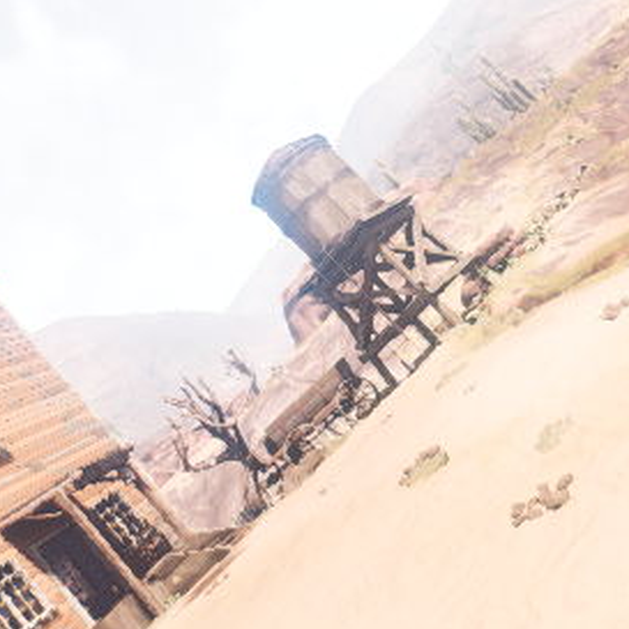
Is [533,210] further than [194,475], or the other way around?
[194,475]

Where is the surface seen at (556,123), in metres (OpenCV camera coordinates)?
(10.89, -8.62, 30.91)

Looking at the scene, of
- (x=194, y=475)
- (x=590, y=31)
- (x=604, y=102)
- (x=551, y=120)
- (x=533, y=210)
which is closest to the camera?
(x=533, y=210)

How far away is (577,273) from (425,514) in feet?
26.1

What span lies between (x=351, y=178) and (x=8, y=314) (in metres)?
12.0

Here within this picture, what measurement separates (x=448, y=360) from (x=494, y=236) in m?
6.36

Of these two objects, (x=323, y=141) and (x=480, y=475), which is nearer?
(x=480, y=475)

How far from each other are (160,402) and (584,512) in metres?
80.4

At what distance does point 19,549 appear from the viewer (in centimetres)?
1897

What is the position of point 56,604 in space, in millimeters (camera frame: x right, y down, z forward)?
(-5465, 6134, 18529)

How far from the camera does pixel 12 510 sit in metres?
19.0

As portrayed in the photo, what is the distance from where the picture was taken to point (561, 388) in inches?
386

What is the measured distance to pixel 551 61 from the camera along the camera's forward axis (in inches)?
2281

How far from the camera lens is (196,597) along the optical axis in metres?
14.8

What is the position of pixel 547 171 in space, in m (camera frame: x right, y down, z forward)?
(9.32, -5.74, 27.78)

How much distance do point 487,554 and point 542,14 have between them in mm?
69217

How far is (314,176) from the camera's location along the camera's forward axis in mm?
18703

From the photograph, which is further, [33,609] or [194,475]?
[194,475]

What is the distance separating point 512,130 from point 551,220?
14.9m

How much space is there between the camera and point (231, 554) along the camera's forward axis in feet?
55.0

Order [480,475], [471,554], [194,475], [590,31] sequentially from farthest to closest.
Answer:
[590,31]
[194,475]
[480,475]
[471,554]

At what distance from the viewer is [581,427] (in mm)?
8214

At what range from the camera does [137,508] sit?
883 inches
